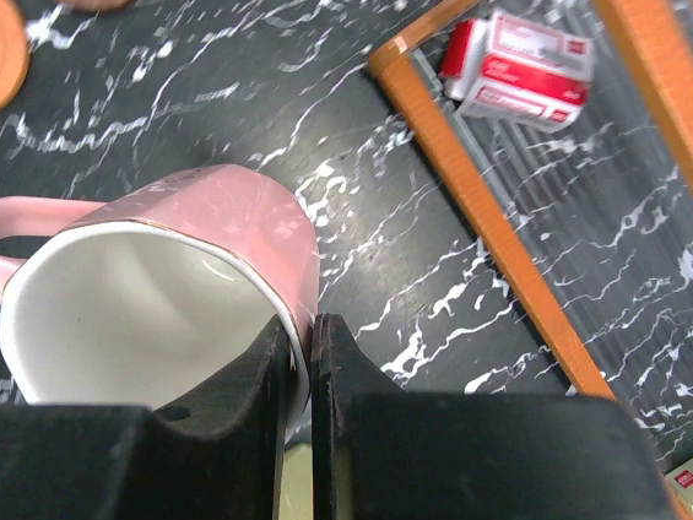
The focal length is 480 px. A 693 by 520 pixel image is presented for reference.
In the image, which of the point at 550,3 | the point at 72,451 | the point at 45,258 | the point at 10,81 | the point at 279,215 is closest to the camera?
the point at 72,451

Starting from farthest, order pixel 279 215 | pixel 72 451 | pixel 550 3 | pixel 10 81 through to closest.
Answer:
pixel 550 3 → pixel 10 81 → pixel 279 215 → pixel 72 451

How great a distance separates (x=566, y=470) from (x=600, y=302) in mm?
381

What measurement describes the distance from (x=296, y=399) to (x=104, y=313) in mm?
73

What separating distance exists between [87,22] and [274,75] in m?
0.116

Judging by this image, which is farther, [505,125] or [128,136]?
[505,125]

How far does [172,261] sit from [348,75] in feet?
0.646

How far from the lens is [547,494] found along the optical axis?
3.1 cm

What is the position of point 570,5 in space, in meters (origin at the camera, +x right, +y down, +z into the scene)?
(0.152, -0.172, 0.332)

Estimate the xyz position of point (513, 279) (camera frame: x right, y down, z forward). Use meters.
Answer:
(0.113, 0.013, 0.330)

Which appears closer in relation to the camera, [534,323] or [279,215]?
[279,215]

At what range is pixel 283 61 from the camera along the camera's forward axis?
31.0cm

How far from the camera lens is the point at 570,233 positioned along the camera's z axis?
357 millimetres

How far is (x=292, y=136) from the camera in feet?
1.042

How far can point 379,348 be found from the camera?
1.143 feet

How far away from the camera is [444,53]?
1.050ft

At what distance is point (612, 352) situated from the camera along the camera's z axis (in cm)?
37.6

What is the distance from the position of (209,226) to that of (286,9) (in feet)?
0.779

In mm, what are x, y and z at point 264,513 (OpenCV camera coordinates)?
(-12, 38, 71)

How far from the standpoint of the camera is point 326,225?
330 millimetres

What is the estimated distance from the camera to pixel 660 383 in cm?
38.7

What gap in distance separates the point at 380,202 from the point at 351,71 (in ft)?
0.288

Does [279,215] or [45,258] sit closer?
[45,258]
